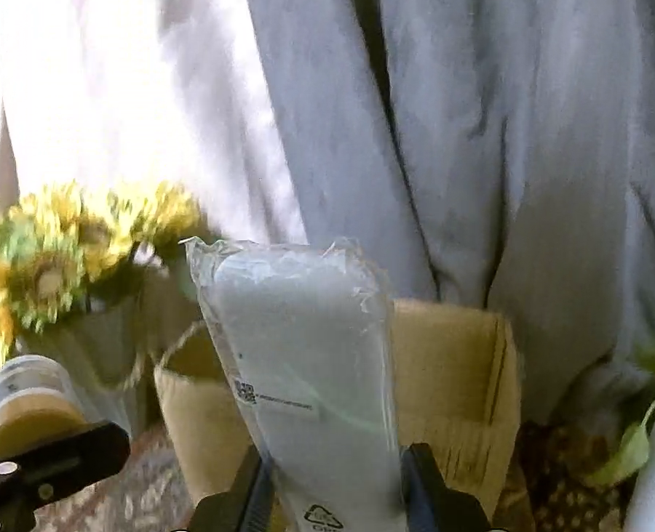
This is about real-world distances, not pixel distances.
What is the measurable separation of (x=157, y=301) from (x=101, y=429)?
32.8 centimetres

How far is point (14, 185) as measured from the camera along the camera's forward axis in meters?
0.560

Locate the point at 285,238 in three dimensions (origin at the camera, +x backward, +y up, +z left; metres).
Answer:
(-0.472, 0.030, 0.044)

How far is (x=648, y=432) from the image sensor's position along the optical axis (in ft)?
0.797

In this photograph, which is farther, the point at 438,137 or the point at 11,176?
the point at 11,176

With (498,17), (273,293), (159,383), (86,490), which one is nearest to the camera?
(273,293)

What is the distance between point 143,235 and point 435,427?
28.2 cm

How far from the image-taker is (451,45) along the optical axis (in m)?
0.297

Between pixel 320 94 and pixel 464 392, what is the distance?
27.2 centimetres

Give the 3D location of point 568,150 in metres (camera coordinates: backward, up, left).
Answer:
(-0.257, 0.081, -0.155)

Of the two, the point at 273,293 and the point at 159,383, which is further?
the point at 159,383

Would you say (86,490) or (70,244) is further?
(86,490)

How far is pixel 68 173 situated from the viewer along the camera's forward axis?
0.457 meters

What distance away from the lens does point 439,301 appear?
390 millimetres

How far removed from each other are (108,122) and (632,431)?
0.554 meters

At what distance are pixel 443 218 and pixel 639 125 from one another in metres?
0.191

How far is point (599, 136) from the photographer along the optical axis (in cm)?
24.9

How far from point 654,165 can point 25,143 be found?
67.0 cm

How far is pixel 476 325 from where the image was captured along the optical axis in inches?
13.36

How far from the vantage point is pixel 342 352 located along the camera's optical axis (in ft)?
0.265

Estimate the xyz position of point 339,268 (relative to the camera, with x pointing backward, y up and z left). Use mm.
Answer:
(-76, 0, -2)

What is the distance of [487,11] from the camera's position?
0.297 m

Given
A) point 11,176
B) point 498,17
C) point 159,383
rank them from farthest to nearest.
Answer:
point 11,176 > point 498,17 > point 159,383
